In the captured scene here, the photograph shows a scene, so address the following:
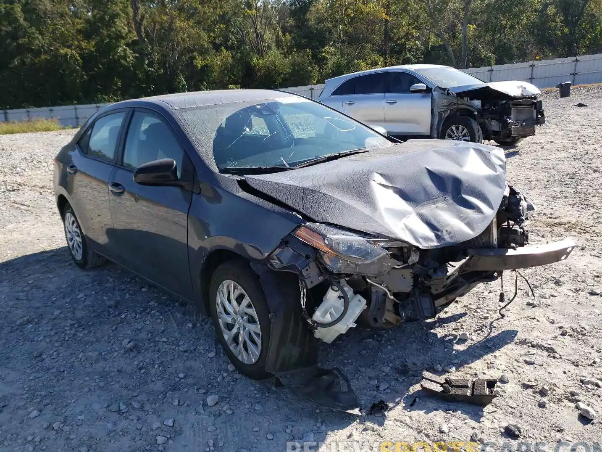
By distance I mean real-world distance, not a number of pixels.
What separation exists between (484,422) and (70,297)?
3910 millimetres

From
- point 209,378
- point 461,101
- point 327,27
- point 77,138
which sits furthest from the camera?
point 327,27

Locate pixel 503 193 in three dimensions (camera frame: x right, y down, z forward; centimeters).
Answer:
(142, -23, 375)

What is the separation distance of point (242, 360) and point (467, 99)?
8.07m

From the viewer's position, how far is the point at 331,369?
3.33 metres

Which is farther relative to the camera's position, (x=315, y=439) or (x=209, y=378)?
(x=209, y=378)

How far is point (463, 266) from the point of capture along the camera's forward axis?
11.4 ft

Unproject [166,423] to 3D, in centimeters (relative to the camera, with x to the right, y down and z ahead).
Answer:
(-81, 119, 321)

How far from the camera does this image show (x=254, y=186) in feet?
11.3

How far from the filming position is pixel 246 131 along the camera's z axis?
4170mm

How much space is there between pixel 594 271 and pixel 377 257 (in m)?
2.85

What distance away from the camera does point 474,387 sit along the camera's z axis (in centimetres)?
317

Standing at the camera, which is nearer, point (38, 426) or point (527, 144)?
point (38, 426)

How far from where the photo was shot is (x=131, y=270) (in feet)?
15.4

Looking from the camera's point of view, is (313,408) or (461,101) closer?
(313,408)

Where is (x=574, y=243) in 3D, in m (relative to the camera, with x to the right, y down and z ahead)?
(1.96, 0.12, 3.84)

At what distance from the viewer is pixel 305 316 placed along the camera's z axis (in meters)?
3.14

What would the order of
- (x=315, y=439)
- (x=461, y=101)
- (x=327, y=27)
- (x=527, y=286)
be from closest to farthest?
(x=315, y=439)
(x=527, y=286)
(x=461, y=101)
(x=327, y=27)

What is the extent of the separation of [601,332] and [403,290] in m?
1.65

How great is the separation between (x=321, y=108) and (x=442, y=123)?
583cm

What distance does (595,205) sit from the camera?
21.7 ft

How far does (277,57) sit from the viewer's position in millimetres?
39404

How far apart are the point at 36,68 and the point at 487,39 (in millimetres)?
33343
